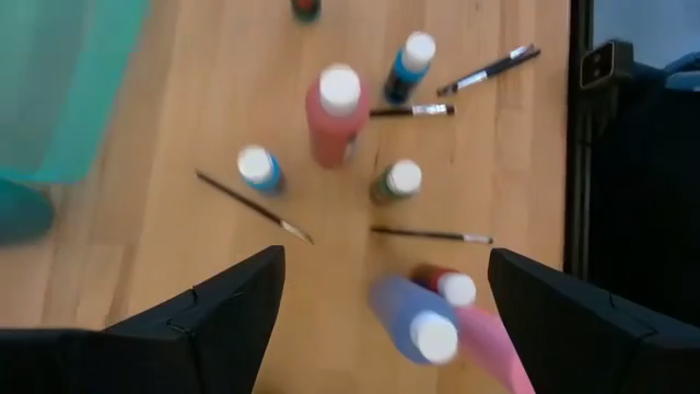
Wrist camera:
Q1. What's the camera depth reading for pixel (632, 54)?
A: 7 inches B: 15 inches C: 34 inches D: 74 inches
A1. B

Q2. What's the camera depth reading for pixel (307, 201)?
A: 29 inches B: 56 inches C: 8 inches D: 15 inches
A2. D

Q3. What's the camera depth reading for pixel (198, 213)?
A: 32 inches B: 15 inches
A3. B

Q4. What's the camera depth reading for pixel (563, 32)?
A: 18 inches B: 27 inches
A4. A

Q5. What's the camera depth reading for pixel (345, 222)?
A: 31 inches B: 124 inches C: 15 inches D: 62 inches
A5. C

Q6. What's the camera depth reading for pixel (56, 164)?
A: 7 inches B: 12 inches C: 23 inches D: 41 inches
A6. B

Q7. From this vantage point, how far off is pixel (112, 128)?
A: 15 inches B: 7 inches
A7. A

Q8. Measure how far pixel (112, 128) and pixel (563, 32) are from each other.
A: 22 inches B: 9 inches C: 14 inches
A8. A

